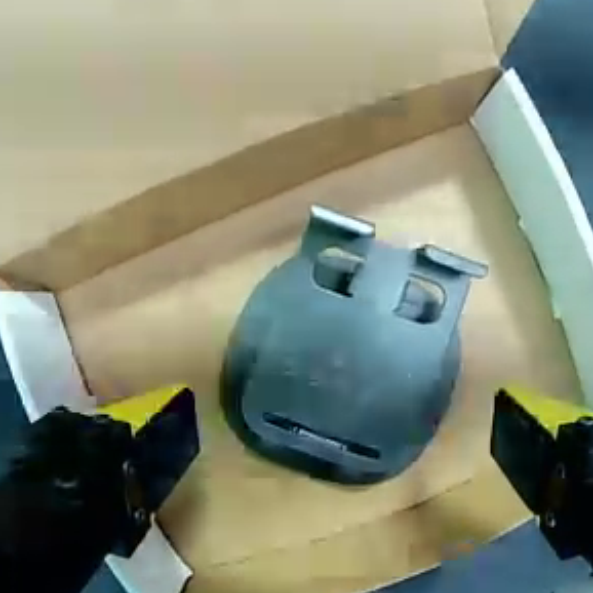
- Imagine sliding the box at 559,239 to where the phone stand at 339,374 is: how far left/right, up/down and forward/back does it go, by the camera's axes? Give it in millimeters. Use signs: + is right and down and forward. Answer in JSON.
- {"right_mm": -74, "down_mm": 43, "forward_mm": -2}
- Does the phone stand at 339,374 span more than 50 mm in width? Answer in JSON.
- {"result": true}
